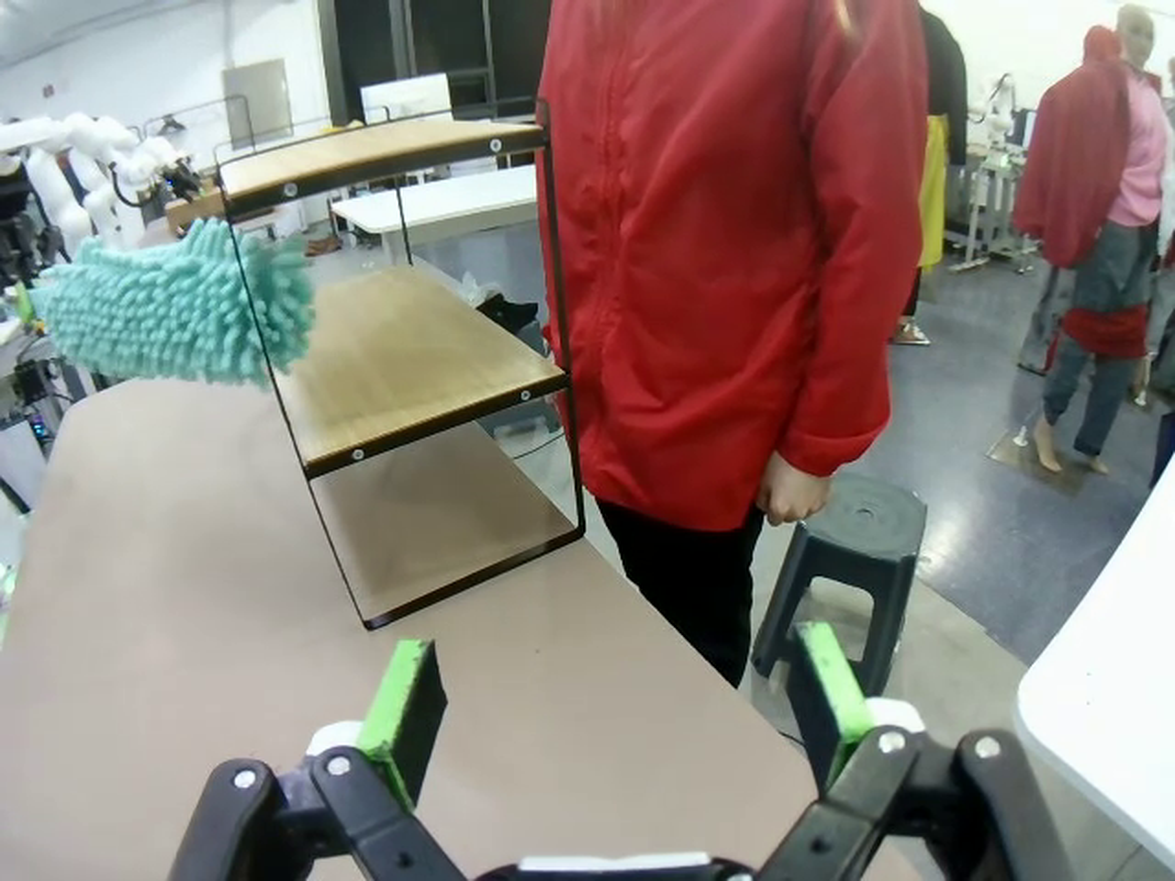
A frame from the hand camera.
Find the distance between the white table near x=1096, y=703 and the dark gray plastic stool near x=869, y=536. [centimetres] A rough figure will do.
81 cm
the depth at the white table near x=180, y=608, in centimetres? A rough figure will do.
52 cm
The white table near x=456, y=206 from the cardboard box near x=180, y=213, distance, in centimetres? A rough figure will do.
117 cm
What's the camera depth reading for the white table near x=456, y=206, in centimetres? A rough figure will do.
187 cm
